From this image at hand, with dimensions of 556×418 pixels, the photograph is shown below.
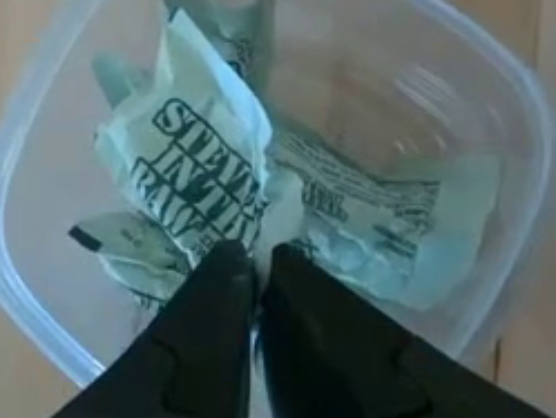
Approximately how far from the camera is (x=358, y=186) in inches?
6.03

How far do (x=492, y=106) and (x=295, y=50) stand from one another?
4.5 centimetres

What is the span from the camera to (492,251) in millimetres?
159

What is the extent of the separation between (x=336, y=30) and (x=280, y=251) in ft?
0.26

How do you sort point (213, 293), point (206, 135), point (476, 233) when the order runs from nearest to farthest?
point (213, 293) → point (206, 135) → point (476, 233)

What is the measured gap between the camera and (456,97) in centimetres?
16.1

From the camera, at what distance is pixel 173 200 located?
0.387ft

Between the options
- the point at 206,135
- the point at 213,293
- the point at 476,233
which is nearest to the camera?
the point at 213,293

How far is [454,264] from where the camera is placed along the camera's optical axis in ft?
0.51

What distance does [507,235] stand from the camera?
0.522 ft

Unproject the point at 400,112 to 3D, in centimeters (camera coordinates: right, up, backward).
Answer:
(2.7, 2.2, -16.4)

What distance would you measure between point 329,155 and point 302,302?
7.7 cm

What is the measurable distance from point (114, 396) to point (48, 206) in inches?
4.95

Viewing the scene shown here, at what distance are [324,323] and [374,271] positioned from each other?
0.226ft

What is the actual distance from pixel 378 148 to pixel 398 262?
29 millimetres

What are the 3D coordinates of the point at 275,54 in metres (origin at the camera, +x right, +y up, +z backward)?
(-0.001, 0.036, -0.168)

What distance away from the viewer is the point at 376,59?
165mm

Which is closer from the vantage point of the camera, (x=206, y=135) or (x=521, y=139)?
(x=206, y=135)

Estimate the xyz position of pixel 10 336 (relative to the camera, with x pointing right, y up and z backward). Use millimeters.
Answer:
(-71, -33, -186)

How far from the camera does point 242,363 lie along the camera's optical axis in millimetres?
72

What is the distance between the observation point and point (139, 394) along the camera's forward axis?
0.207ft

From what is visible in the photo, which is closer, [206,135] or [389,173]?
[206,135]
